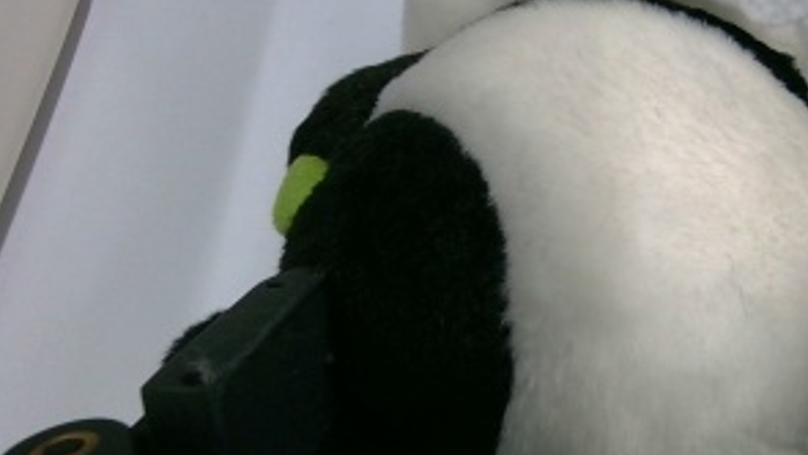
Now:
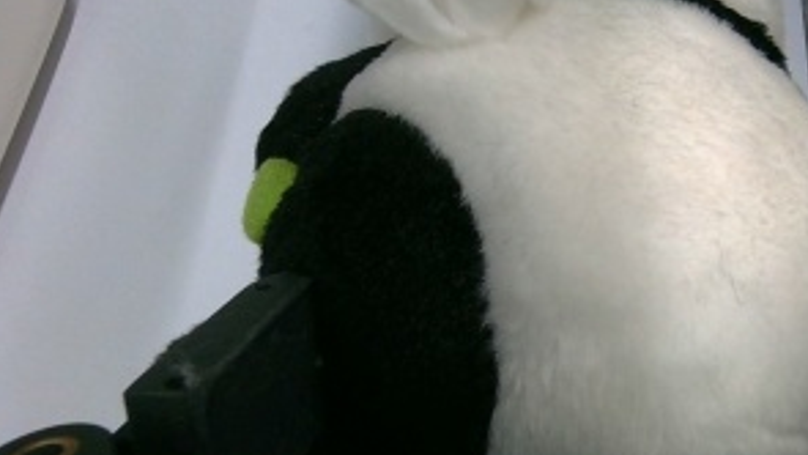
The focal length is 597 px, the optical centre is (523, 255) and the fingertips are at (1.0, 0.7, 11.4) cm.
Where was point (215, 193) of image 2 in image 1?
[236, 187]
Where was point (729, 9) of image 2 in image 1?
[758, 41]
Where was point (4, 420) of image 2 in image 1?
[18, 417]
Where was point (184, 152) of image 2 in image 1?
[205, 145]
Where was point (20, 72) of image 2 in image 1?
[38, 68]
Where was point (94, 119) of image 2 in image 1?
[113, 114]
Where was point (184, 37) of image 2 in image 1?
[205, 28]
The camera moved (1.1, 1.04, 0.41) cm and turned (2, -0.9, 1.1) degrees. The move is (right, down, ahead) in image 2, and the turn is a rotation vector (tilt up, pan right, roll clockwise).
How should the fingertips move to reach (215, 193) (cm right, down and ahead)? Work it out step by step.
Match in image 1: (236, 187)
Lens distortion: small
Corrected for the turn = (236, 187) rotated by (-2, 0.9, -1.1) degrees = (247, 214)
Disparity in x = 247 - 215 = 32 px
Pixels from centre = 247 - 523 = -276 px
Depth = (focal length * move right - pixels from centre * move ahead) / disparity = (597 * 1.1 - (-276) * 0.41) / 32 = (656.7 - (-113.16)) / 32 = 769.86 / 32 = 24.1 cm
Right of the camera: about -12.6 cm
Down from the camera: about -2.5 cm
Offset = (right, down, depth) - fingertips = (-12.6, -2.5, 24.1) - (1.0, 0.7, 11.4) = (-13.6, -3.2, 12.7) cm
Between the fingers? no
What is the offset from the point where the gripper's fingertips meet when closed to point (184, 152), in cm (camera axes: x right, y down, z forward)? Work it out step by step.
Match in image 1: (205, 145)
Lens distortion: small
Corrected for the turn = (205, 145) rotated by (-2, 0.9, -1.1) degrees = (217, 173)
Disparity in x = 217 - 184 = 33 px
Pixels from centre = 217 - 523 = -306 px
Depth = (focal length * move right - pixels from centre * move ahead) / disparity = (597 * 1.1 - (-306) * 0.41) / 33 = (656.7 - (-125.46)) / 33 = 782.16 / 33 = 23.7 cm
Right of the camera = (x - centre x) * depth / focal length = (184 - 523) * 23.7 / 597 = -13.5 cm
Down from the camera = (y - centre y) * depth / focal length = (152 - 255) * 23.7 / 597 = -4.1 cm
Offset = (right, down, depth) - fingertips = (-13.5, -4.1, 23.7) - (1.0, 0.7, 11.4) = (-14.5, -4.8, 12.3) cm
Between the fingers? no
